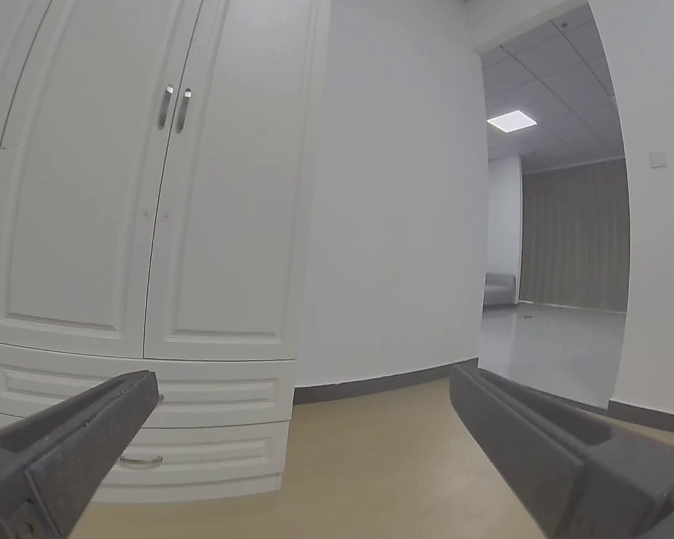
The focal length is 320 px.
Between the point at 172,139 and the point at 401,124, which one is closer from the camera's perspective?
the point at 172,139

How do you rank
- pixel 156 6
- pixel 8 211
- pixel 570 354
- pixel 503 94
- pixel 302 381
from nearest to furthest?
pixel 8 211 < pixel 156 6 < pixel 302 381 < pixel 570 354 < pixel 503 94

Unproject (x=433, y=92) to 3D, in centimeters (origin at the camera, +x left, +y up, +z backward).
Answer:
(-65.9, 111.7, -183.8)

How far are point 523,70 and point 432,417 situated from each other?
12.149ft

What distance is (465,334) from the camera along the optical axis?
7.073 ft

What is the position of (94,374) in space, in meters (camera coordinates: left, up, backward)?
(0.543, -0.265, -0.600)

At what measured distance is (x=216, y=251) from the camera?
0.729m

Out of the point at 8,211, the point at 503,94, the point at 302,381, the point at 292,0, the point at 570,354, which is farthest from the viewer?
the point at 503,94

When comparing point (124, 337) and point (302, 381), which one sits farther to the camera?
point (302, 381)

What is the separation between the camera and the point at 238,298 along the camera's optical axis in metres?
0.770

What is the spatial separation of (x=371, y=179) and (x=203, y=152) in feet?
3.539

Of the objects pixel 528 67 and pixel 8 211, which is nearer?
pixel 8 211

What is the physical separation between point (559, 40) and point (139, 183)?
3851 millimetres

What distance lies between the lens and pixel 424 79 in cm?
178.5

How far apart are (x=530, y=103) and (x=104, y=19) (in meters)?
4.813

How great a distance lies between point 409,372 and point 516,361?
1.204 m

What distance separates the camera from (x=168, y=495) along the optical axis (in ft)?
2.348

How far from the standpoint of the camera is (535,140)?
4694 millimetres

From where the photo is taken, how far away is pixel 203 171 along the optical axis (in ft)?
2.262

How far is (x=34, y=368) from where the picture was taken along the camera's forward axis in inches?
20.68

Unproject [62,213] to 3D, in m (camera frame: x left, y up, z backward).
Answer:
(0.593, 0.101, -0.534)

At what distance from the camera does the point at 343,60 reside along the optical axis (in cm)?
146.2

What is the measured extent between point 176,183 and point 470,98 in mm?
2215
